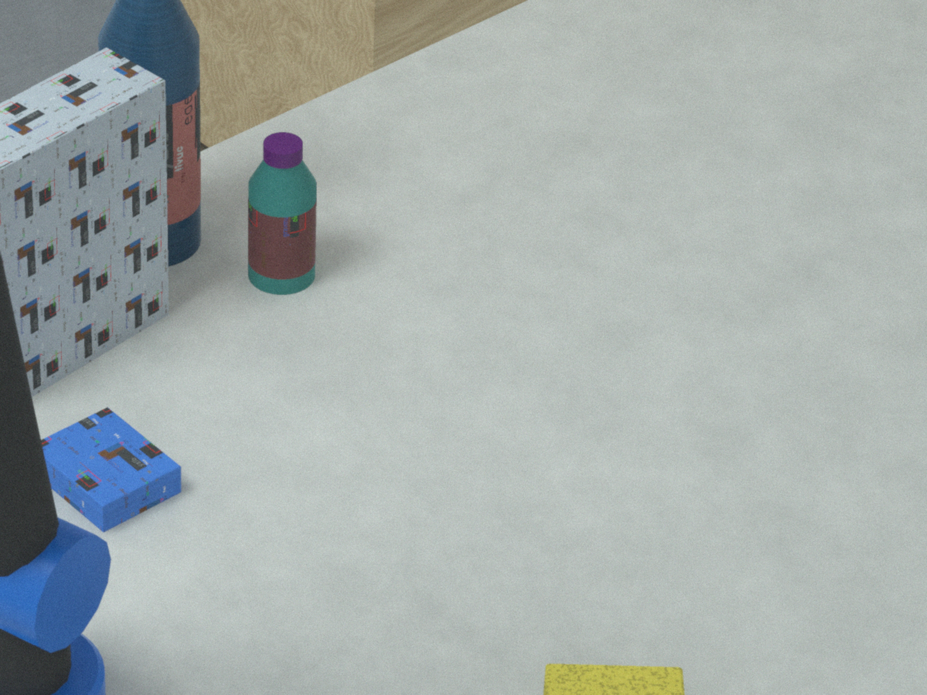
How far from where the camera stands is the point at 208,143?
12.600 feet

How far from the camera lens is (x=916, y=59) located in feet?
9.413

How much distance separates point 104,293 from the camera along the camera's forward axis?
8.096ft

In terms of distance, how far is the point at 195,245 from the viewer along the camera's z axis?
2.603 metres

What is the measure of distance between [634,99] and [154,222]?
1.672 ft

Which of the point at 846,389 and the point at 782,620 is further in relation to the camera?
the point at 846,389

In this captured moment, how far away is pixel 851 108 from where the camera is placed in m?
2.805

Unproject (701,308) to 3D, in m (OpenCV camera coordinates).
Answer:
(0.184, -0.030, 2.577)

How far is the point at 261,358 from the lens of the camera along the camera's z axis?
2505mm

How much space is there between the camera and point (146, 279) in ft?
8.201

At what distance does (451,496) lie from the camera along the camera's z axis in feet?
7.837

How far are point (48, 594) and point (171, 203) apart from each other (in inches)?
21.41

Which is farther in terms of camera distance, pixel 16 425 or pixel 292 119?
pixel 292 119

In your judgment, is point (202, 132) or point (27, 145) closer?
point (27, 145)

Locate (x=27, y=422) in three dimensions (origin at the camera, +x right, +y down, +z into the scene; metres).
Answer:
(-0.263, 0.045, 2.010)

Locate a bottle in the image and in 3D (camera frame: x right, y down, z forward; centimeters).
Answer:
(282, 218), at (-13.7, -9.7, 252.3)

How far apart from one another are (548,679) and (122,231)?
1.647ft

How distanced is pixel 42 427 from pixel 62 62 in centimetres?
160.8
